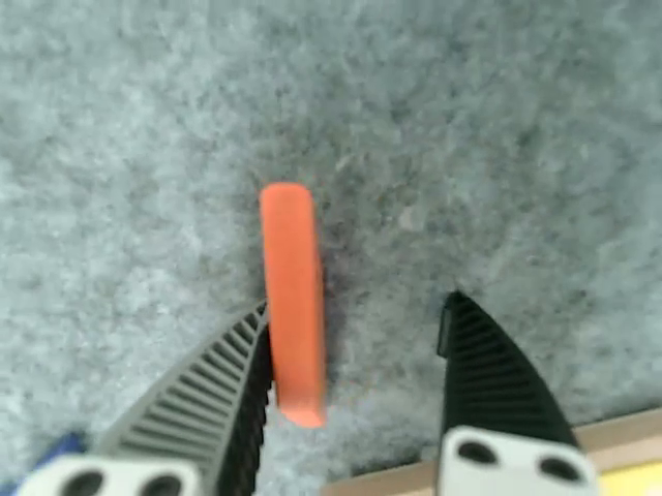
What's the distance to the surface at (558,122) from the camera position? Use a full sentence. The camera's distance to the surface at (558,122) comes out to 3.8 inches.
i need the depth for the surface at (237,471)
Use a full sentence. Relative to the camera, the surface at (237,471) sits at a depth of 3.2 inches.
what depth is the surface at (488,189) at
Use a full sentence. The range from the camera to the surface at (488,189) is 4.0 inches.
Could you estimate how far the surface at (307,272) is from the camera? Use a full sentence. From the lens, the surface at (307,272) is about 3.6 inches away.
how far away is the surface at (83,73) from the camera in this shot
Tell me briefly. The depth at the surface at (83,73) is 3.4 inches.
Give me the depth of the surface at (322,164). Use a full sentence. Looking through the camera, the surface at (322,164) is about 3.8 inches away.
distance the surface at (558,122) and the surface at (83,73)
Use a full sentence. A string stretched from the surface at (558,122) to the surface at (83,73) would measure 3.7 inches.
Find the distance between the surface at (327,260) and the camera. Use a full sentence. The distance between the lens and the surface at (327,260) is 4.2 inches.
